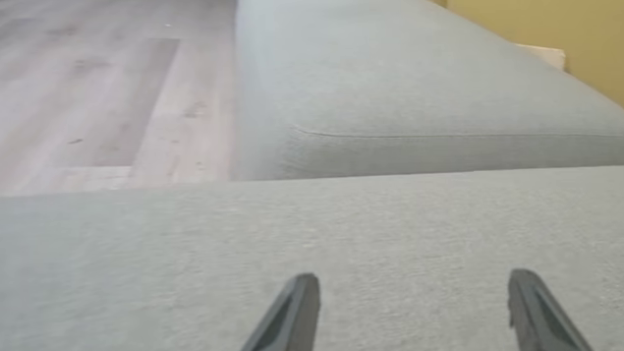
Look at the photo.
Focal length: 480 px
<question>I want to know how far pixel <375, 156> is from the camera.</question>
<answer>around 55.6 cm</answer>
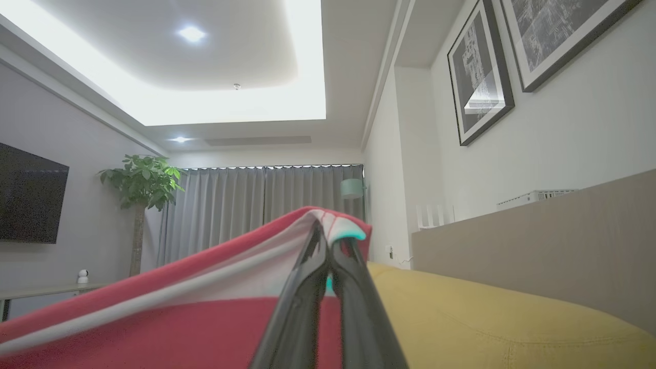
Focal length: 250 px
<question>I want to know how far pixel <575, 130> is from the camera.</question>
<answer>around 75.5 cm</answer>
